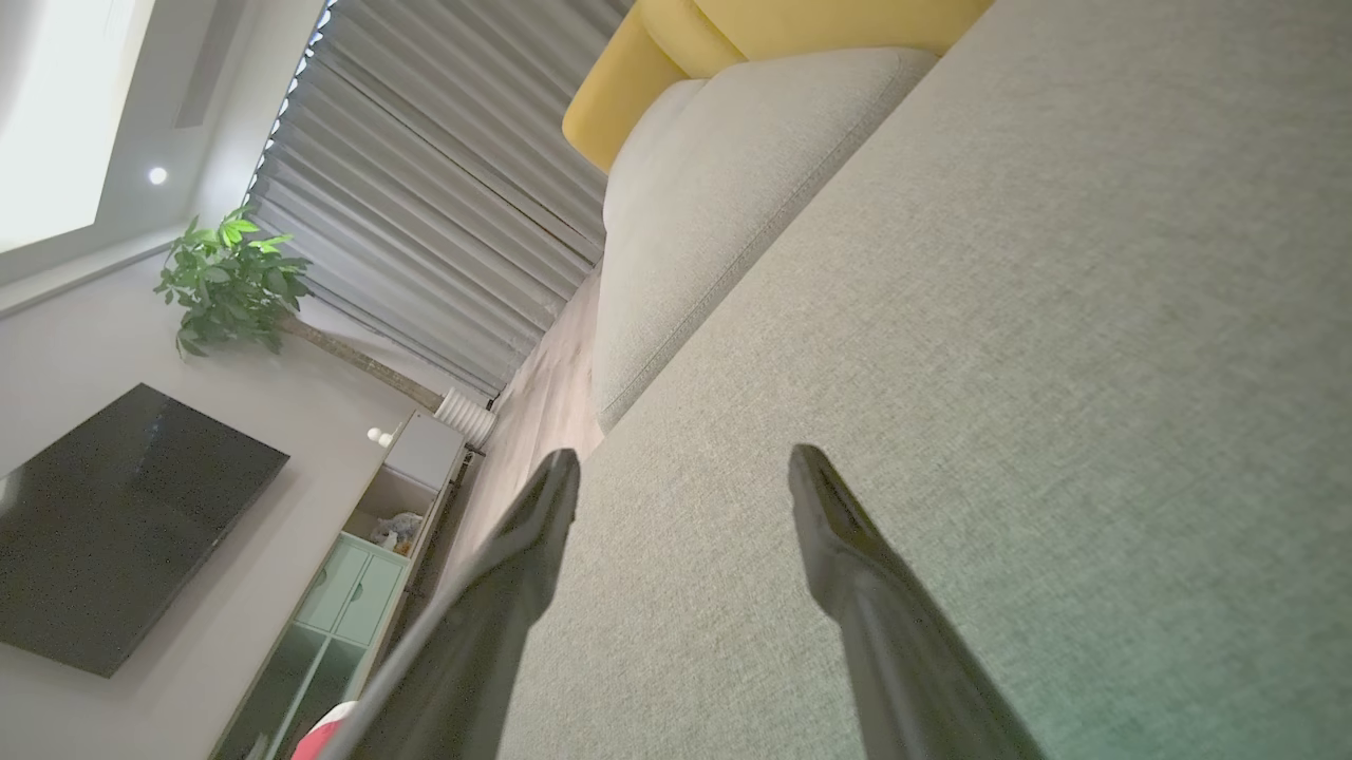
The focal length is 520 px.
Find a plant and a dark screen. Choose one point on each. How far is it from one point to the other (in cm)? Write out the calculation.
Plant: at (227, 279), depth ~ 260.3 cm
Dark screen: at (107, 528), depth ~ 185.5 cm
Offset across the image ~ 115.0 cm
Depth offset = 260.3 - 185.5 = 74.8 cm
Total distance = sqrt(offset across the image**2 + depth offset**2) = sqrt(115.0**2 + 74.8**2) = 137.2 cm
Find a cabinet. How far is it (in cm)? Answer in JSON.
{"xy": [360, 582], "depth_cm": 213.0}
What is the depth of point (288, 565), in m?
2.324
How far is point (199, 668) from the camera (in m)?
1.850
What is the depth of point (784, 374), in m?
0.260
